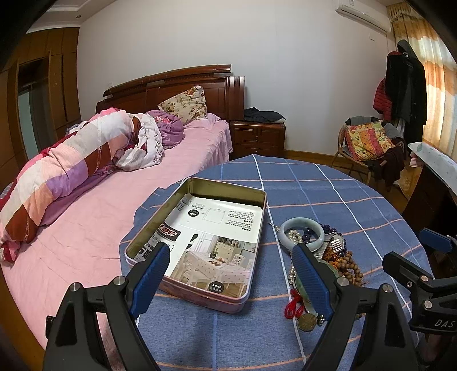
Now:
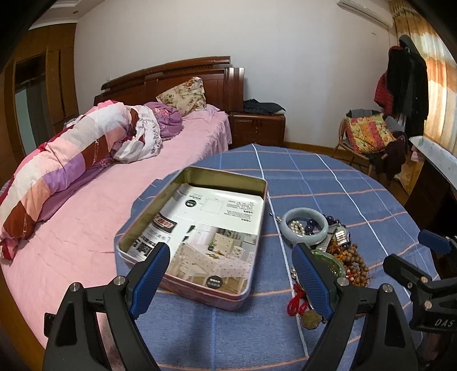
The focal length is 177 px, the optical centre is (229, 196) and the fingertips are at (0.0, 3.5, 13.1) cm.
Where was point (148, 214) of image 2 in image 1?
[153, 223]
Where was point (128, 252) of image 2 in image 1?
[134, 258]
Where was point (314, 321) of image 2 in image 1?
[310, 323]
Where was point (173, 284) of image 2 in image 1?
[177, 289]
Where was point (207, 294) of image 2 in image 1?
[208, 297]
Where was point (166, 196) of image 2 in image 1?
[169, 206]
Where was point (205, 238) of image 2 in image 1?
[207, 246]
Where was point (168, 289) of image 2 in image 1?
[172, 293]
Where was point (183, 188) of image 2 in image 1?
[186, 198]
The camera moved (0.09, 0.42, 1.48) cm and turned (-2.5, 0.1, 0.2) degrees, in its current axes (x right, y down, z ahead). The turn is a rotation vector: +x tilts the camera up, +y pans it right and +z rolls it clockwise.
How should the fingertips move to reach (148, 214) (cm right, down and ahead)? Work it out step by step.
Same point in image 1: (153, 223)
Lens distortion: small
Without the rotation = (153, 223) rotated by (2.5, -0.1, -0.2) degrees = (153, 215)
Shift in x = 153 - 148 = 5 px, too small to triangulate
Depth by eye ~ 22.5 cm
Right of the camera ~ -11.2 cm
Down from the camera ~ 2.4 cm
From the fingertips = (right, down, depth) - fingertips = (-11.2, 2.4, 22.5) - (0.0, 3.5, 13.1) = (-11.2, -1.1, 9.4) cm
If I closed now, would that point be between the fingertips? no
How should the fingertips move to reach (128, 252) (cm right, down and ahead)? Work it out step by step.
Same point in image 1: (134, 258)
Lens distortion: too large to triangulate
Depth by eye ~ 18.5 cm
Right of the camera ~ -12.6 cm
Down from the camera ~ 6.9 cm
From the fingertips = (right, down, depth) - fingertips = (-12.6, 6.9, 18.5) - (0.0, 3.5, 13.1) = (-12.6, 3.4, 5.4) cm
If I closed now, would that point be between the fingertips? no
